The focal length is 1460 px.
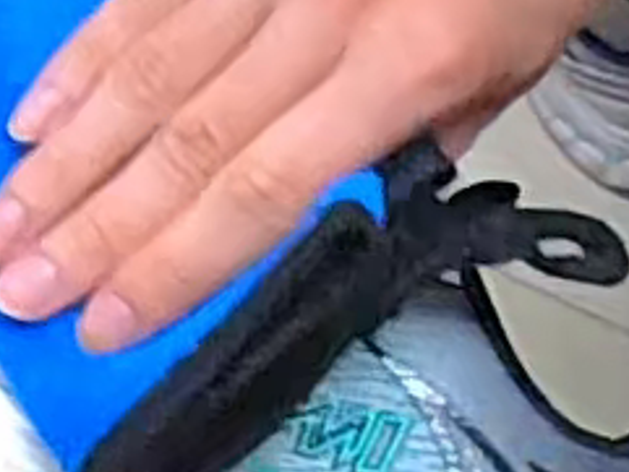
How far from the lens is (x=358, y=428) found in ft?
1.125

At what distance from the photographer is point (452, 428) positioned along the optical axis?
1.128ft

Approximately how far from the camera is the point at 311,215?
293mm

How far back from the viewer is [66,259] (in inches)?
12.03

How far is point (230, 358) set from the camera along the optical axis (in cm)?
29.9

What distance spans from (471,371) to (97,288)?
93mm

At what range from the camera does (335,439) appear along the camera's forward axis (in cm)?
34.3

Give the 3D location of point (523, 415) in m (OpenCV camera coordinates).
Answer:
(0.047, 0.041, 0.347)

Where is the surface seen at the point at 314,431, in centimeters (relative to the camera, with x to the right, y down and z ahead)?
(0.0, 4.5, 34.3)

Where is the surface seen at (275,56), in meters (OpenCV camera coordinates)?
(-0.008, -0.037, 0.303)

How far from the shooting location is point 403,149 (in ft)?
0.994

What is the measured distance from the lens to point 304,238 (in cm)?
29.2

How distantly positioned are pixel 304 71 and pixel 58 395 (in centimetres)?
8.5

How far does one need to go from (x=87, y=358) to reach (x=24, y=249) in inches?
1.06

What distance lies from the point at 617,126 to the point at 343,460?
0.541 m

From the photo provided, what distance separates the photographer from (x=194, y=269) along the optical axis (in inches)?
11.78
